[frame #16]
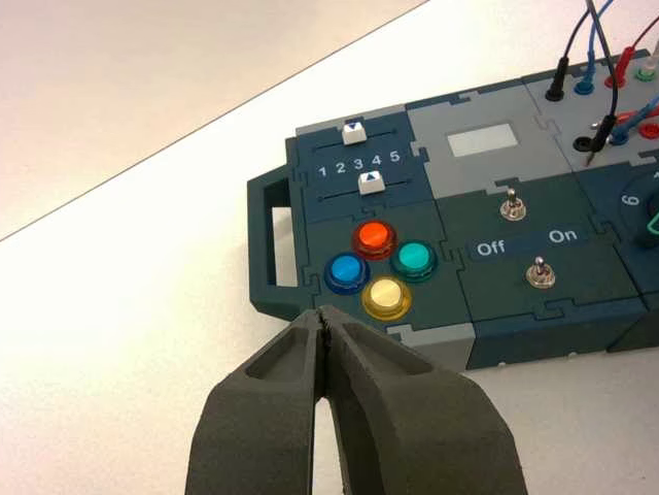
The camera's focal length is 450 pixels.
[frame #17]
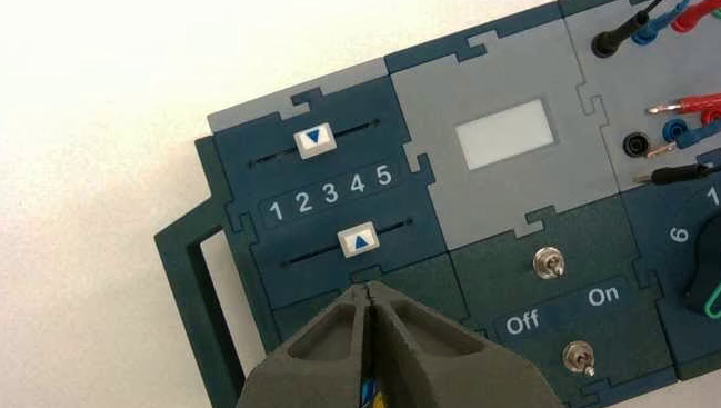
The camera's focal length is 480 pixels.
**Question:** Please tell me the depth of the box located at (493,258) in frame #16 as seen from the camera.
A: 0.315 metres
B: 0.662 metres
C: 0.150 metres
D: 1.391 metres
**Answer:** A

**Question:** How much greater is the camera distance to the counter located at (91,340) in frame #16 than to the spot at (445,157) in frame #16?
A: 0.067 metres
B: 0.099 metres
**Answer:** A

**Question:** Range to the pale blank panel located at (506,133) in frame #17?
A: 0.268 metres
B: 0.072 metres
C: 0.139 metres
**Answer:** A

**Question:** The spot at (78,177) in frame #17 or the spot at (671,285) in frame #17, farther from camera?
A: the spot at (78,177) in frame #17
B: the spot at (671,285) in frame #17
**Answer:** A

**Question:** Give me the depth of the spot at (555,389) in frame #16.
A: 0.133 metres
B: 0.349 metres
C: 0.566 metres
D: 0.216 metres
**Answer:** B

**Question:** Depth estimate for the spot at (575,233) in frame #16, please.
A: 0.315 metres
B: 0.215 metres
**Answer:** A

